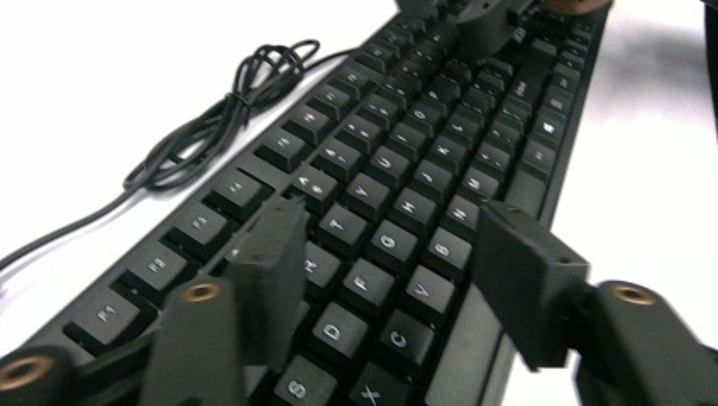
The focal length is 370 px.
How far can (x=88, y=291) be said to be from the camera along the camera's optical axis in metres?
0.112

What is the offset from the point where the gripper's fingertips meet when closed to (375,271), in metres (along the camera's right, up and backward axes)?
(-0.004, -0.016, -0.015)

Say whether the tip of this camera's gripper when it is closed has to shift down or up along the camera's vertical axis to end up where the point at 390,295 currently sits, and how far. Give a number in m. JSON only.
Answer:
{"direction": "down", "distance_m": 0.024}

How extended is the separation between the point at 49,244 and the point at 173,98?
92 mm

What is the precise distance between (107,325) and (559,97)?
0.234 m

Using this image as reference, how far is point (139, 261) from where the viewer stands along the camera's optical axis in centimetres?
11.8

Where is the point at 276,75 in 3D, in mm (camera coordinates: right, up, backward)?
(-47, 73, -208)

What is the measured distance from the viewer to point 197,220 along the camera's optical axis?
0.422 ft

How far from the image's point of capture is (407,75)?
196 mm

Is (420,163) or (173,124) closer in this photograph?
(420,163)

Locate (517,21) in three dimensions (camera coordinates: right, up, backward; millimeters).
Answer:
(80, 93, -186)

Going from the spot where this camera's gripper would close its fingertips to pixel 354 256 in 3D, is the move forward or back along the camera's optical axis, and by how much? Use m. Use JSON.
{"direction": "forward", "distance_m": 0.021}

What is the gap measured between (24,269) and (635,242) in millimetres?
260

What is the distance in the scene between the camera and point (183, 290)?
0.066 m

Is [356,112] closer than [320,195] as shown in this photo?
No

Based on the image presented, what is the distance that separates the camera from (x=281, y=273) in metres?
0.075

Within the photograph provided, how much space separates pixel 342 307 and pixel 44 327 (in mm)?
87

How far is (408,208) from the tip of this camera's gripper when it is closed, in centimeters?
3.4

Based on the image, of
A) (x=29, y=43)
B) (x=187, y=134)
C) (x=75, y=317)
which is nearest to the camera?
(x=75, y=317)

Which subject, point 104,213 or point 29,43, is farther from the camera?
point 29,43

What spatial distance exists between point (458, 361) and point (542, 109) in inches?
5.80

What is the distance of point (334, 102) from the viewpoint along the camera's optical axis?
17.4cm

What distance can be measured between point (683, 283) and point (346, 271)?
157 millimetres

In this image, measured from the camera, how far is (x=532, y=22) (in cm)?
26.2

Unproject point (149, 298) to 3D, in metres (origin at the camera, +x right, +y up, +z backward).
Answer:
(-0.066, -0.030, -0.115)

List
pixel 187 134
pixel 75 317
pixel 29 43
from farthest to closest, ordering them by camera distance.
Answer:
1. pixel 29 43
2. pixel 187 134
3. pixel 75 317

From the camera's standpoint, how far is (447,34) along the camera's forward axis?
8.94 inches
